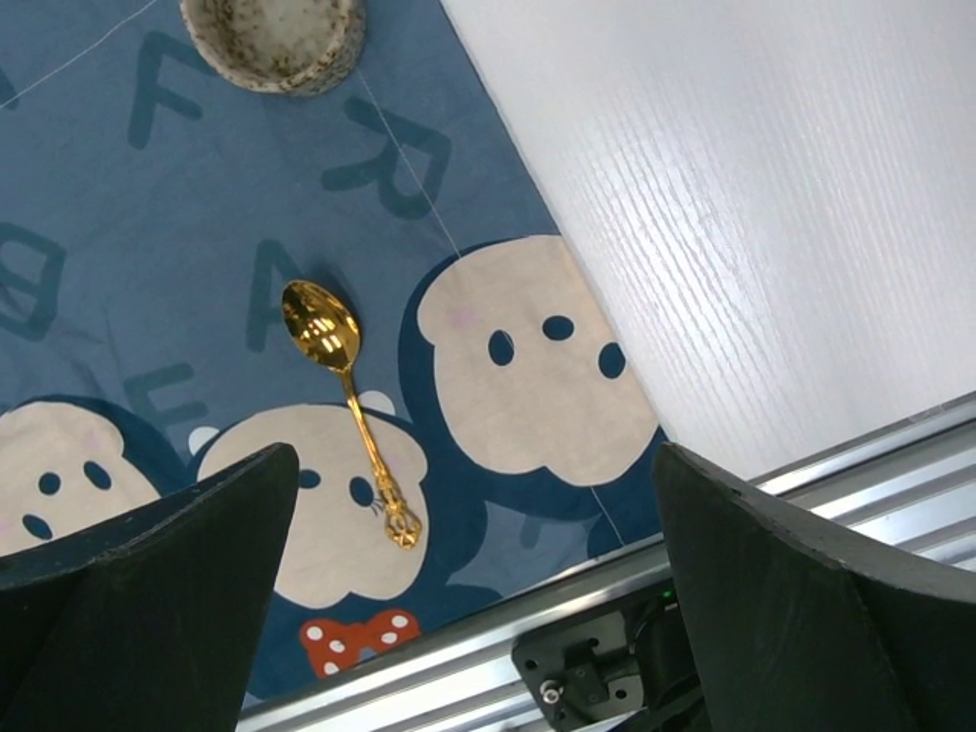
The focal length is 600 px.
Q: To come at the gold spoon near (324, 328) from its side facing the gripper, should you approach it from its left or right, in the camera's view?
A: Right.
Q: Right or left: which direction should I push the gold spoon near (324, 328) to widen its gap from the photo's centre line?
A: Left.
